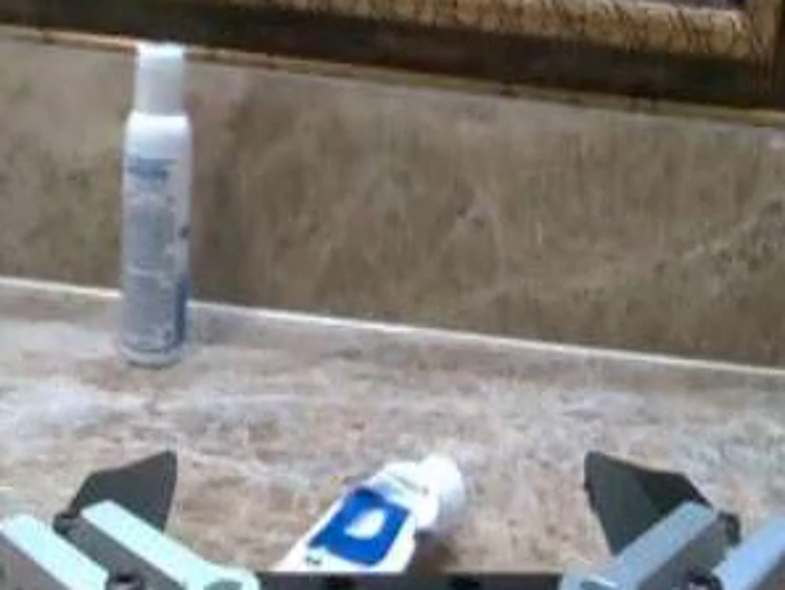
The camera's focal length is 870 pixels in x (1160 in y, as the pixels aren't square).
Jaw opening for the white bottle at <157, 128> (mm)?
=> 37 millimeters
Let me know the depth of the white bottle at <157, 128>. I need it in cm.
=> 48.7 centimeters
